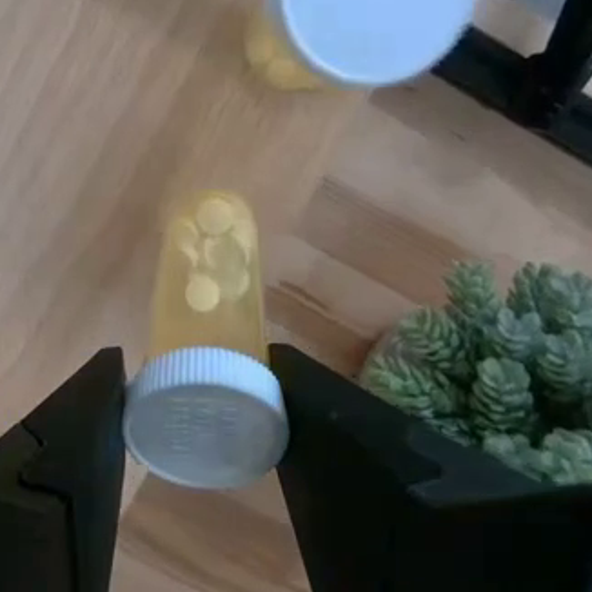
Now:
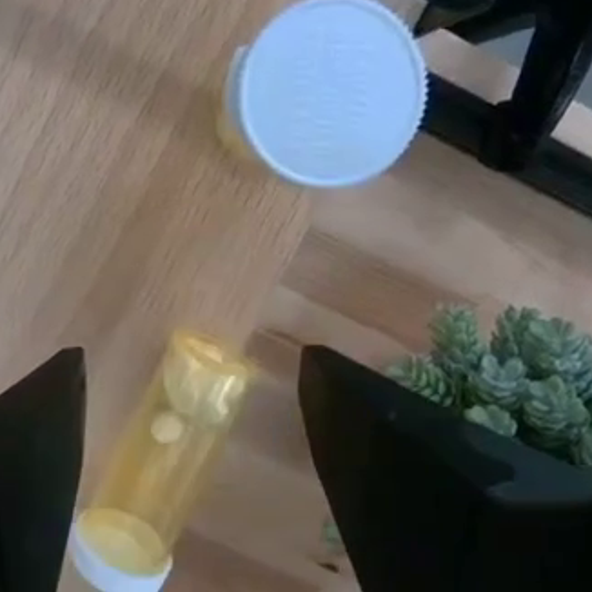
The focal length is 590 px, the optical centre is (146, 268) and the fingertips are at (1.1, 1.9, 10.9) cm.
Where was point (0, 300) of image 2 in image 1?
[16, 224]
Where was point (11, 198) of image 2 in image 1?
[31, 117]
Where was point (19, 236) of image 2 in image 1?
[36, 158]
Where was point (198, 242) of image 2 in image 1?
[220, 169]
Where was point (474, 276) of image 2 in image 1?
[492, 236]
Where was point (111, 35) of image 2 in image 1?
out of view
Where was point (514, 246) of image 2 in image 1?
[536, 205]
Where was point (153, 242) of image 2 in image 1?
[174, 167]
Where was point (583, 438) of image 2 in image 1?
out of view
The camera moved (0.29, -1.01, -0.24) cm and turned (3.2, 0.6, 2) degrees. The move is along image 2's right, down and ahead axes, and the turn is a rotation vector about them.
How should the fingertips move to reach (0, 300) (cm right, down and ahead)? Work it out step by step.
In image 1: (16, 224)
Lens distortion: small
Without the rotation = (16, 224) rotated by (-3.2, -0.6, -2) degrees = (9, 262)
Parallax in y = 262 - 300 = -38 px
Pixels from centre = 262 - 268 = -6 px
Depth = (focal length * move down - pixels from centre * move ahead) / parallax = (590 * (-1.01) - (-6) * (-0.24)) / (-38) = (-595.9 - 1.44) / (-38) = -597.34 / (-38) = 15.7 cm
Right of the camera = (x - centre x) * depth / focal length = (0 - 146) * 15.7 / 590 = -3.9 cm
Down from the camera = (y - centre y) * depth / focal length = (300 - 268) * 15.7 / 590 = 0.9 cm
From the fingertips = (right, down, depth) - fingertips = (-3.9, 0.9, 15.7) - (1.1, 1.9, 10.9) = (-5.0, -1.0, 4.8) cm
Between the fingers? no
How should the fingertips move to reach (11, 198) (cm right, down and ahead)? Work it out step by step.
In image 1: (31, 117)
Lens distortion: small
Without the rotation = (31, 117) rotated by (-3.2, -0.6, -2) degrees = (21, 156)
Parallax in y = 156 - 198 = -42 px
Pixels from centre = 156 - 268 = -112 px
Depth = (focal length * move down - pixels from centre * move ahead) / parallax = (590 * (-1.01) - (-112) * (-0.24)) / (-42) = (-595.9 - 26.88) / (-42) = -622.78 / (-42) = 14.8 cm
Right of the camera = (x - centre x) * depth / focal length = (11 - 146) * 14.8 / 590 = -3.4 cm
Down from the camera = (y - centre y) * depth / focal length = (198 - 268) * 14.8 / 590 = -1.8 cm
From the fingertips = (right, down, depth) - fingertips = (-3.4, -1.8, 14.8) - (1.1, 1.9, 10.9) = (-4.5, -3.7, 3.9) cm
Between the fingers? no
